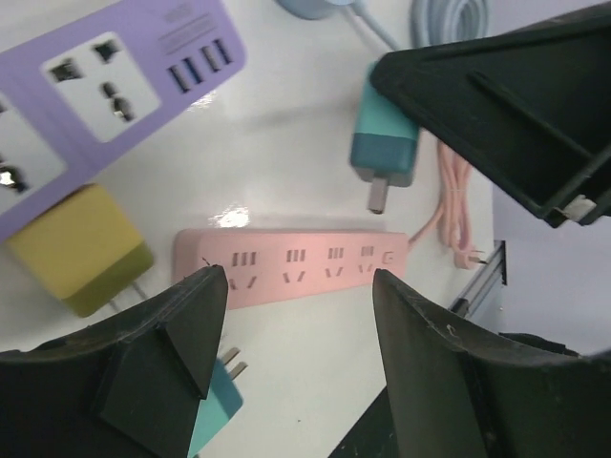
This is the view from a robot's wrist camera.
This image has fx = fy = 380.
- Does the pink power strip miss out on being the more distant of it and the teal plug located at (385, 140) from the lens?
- no
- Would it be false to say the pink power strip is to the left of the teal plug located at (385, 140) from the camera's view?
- no
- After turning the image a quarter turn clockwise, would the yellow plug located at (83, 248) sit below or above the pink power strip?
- above
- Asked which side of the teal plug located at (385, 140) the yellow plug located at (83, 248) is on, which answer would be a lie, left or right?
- right
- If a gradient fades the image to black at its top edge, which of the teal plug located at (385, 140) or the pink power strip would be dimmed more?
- the teal plug
